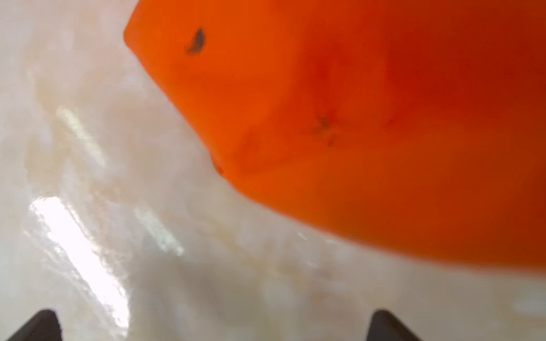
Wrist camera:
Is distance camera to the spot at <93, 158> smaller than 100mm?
no

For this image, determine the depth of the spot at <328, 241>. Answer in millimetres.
roughly 134mm

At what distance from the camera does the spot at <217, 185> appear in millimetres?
roughly 131mm

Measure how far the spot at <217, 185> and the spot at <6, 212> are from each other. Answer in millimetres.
roughly 82mm

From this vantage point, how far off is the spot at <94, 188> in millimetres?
roughly 127mm

